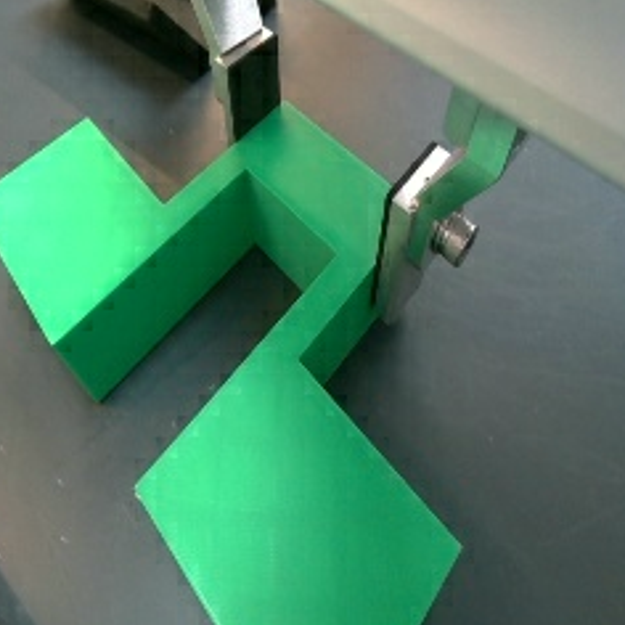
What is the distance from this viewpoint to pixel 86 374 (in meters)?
0.138

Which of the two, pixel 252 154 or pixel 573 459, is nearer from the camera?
pixel 573 459

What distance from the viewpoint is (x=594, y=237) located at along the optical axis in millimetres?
165

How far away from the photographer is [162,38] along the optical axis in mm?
209

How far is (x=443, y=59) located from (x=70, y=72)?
219mm

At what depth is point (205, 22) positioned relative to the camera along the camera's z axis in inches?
5.57

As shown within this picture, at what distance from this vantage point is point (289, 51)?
0.219 meters

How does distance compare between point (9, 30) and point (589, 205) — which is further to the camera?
point (9, 30)

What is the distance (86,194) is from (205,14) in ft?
0.213

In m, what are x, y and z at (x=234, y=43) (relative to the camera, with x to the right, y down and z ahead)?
(-0.028, -0.073, 0.147)

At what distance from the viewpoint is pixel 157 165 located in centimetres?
18.3

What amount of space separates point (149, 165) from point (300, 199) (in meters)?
0.081

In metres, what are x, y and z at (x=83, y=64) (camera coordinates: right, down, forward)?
(-0.124, -0.100, 0.216)

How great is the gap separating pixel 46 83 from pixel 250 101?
0.131 m

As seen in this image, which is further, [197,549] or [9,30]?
[9,30]

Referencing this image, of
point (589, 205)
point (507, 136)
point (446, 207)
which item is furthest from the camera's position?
point (589, 205)

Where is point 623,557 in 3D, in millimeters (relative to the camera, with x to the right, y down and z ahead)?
(86, 51, 118)

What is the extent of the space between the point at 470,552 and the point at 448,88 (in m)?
0.160

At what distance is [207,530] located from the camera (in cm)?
9.9

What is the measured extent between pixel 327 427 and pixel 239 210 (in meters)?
0.080

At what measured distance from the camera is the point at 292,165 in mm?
155

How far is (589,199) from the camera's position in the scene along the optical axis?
0.173 metres

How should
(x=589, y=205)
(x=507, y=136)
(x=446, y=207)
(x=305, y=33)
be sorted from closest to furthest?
(x=507, y=136) < (x=446, y=207) < (x=589, y=205) < (x=305, y=33)
